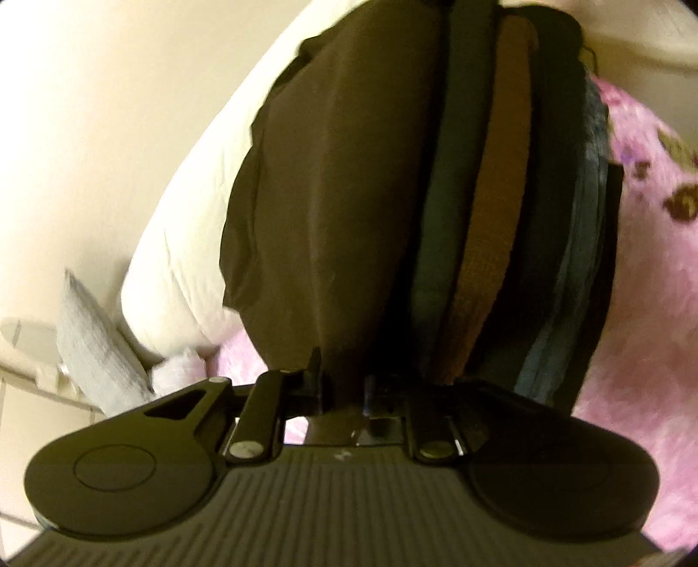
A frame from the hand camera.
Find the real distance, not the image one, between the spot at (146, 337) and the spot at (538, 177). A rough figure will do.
74 centimeters

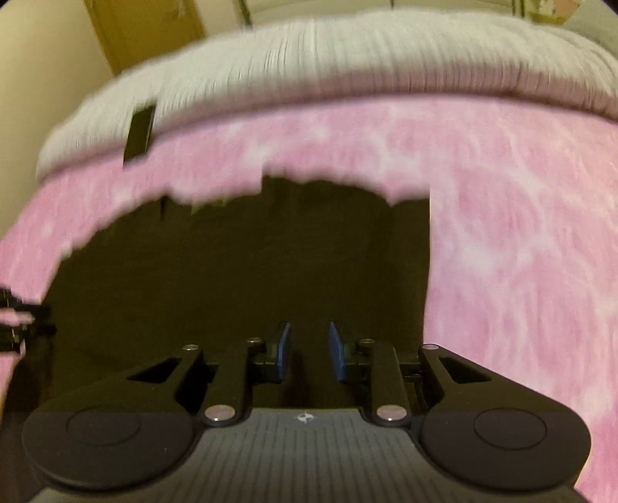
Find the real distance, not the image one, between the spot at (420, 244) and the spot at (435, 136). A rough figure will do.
16 centimeters

